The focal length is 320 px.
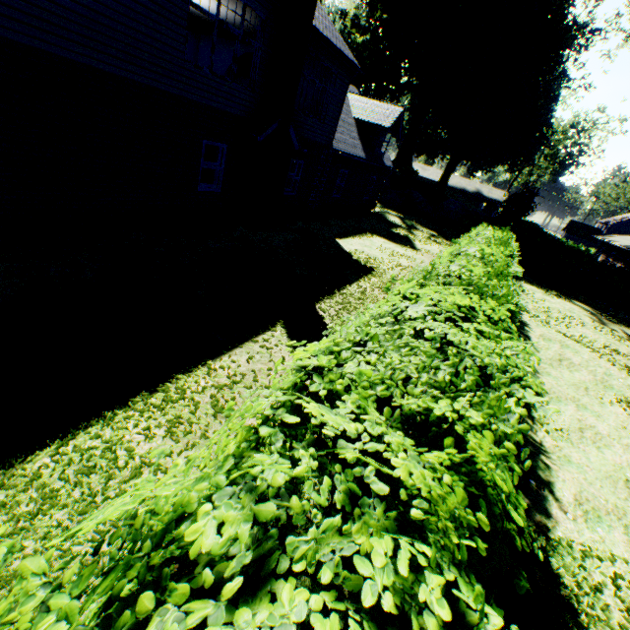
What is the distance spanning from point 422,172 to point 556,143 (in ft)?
82.2

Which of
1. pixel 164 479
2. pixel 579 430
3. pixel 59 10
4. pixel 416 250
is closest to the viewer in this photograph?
pixel 164 479

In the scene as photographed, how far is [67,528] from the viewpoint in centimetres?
302

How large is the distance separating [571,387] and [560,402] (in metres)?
1.50

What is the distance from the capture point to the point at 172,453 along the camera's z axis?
3.95 m

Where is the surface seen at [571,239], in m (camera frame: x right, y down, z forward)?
(50.29, -14.77, 61.78)

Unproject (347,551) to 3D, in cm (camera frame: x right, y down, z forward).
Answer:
(16, 114, 152)

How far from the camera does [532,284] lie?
63.8 feet

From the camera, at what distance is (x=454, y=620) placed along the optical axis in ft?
5.41

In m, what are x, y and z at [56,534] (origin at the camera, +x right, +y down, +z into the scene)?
(-2.45, 2.08, 2.99)

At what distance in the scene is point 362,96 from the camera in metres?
21.6

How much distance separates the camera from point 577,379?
998cm

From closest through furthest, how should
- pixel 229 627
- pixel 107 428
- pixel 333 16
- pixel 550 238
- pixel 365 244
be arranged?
pixel 229 627
pixel 107 428
pixel 365 244
pixel 550 238
pixel 333 16

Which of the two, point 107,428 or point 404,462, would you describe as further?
point 107,428

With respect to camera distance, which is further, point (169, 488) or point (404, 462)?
point (404, 462)

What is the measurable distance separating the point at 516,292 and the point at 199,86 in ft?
32.9

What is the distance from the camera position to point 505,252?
1074 centimetres

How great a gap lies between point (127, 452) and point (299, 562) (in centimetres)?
321

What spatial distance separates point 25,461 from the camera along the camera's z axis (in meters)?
3.43

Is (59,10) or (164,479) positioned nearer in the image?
(164,479)

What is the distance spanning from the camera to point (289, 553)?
57.4 inches

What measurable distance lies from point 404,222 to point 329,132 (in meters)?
11.3

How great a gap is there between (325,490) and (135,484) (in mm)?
1065
